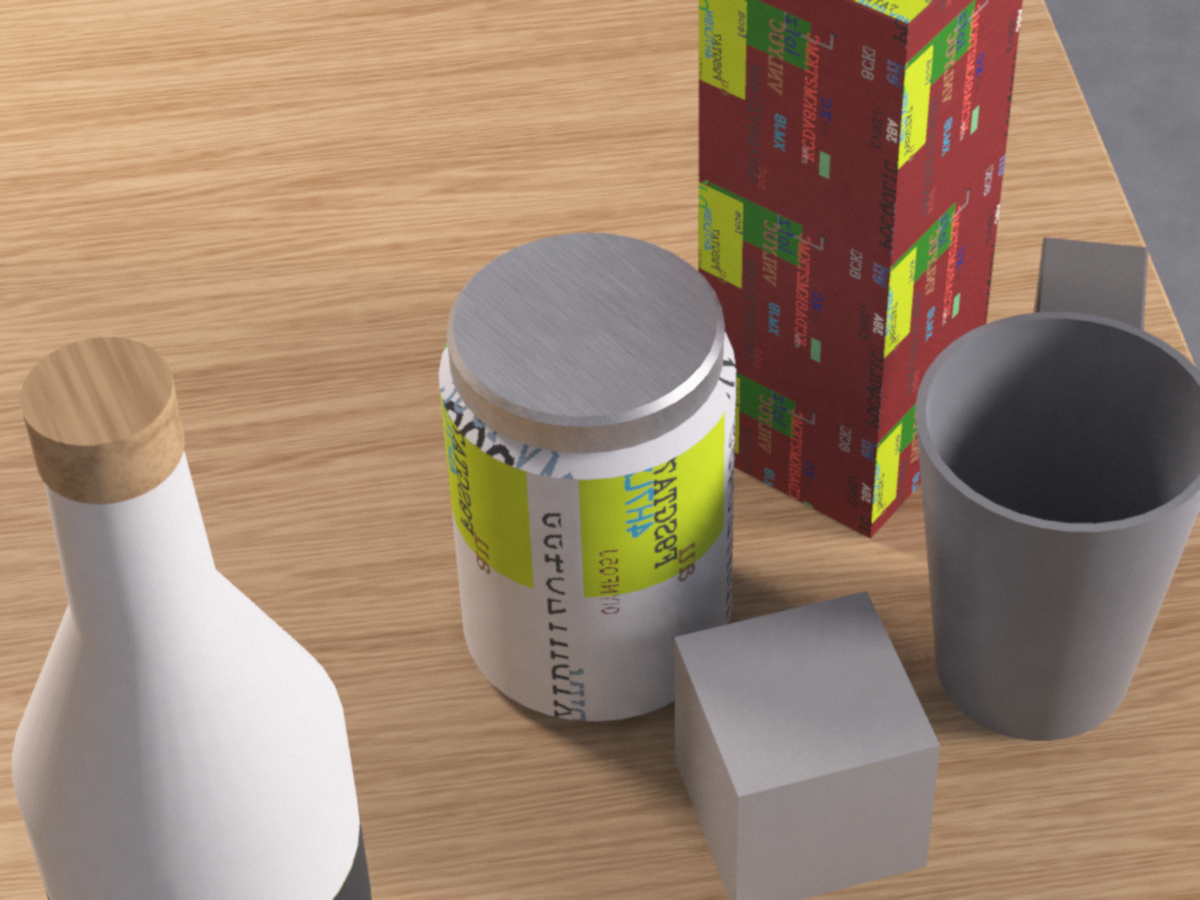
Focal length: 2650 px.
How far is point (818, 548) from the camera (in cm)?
88.8
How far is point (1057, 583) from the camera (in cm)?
76.0
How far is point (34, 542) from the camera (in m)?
0.90
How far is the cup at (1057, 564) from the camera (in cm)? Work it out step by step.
True size ≈ 13.5 cm
Edges: (1057, 312), (1057, 739)
Size in pixels = 739 − 312 = 427 px
Distance from the camera = focal length × true size ÷ size in pixels = 2650 × 13.5 ÷ 427 = 83.8 cm
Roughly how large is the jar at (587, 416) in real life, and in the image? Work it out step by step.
True size ≈ 15.5 cm
Edges: (587, 232), (587, 720)
Size in pixels = 720 − 232 = 488 px
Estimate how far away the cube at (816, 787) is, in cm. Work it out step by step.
True size ≈ 8.4 cm
Edges: (773, 614), (841, 888)
Size in pixels = √((841 − 773)² + (888 − 614)²) = 282 px
Distance from the camera = focal length × true size ÷ size in pixels = 2650 × 8.4 ÷ 282 = 78.9 cm
